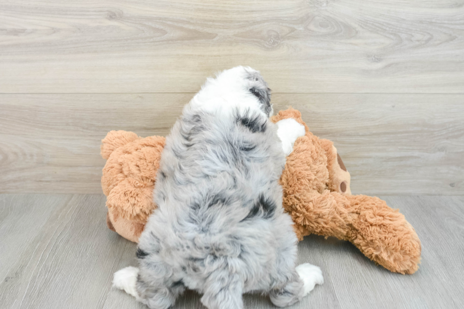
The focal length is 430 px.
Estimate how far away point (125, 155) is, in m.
0.684
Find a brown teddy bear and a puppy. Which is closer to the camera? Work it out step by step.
Brown teddy bear: pixel (300, 198), depth ~ 66.9 cm
Puppy: pixel (221, 204), depth ~ 54.7 cm
Compare the depths: 54.7 < 66.9
Closer: puppy
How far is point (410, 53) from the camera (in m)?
0.773
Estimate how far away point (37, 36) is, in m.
0.762
